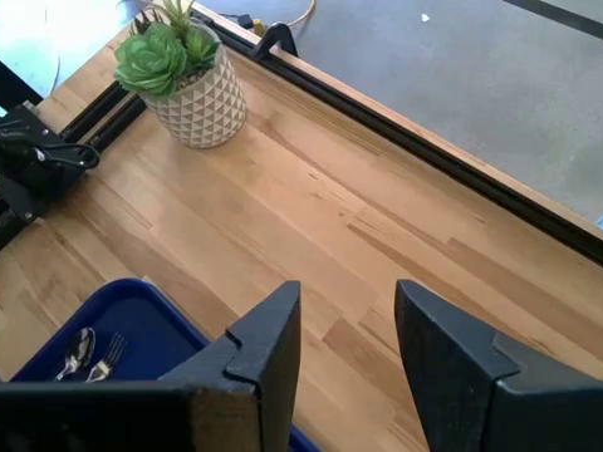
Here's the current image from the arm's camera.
Depth order question: does the surface at (516, 175) come after the surface at (207, 163) going away from the camera? (yes/no) Answer: yes
please estimate depth for the surface at (251, 104)
Report lengths in millimeters. Roughly is fine. Number only. Answer: 655
Along the viewing direction, how far away is the surface at (447, 209), in millimeters? Roughly is fine. Number only. Answer: 529
Report the depth value at the surface at (86, 143). Report lengths in millimeters. Roughly is fine. Number only. Answer: 665
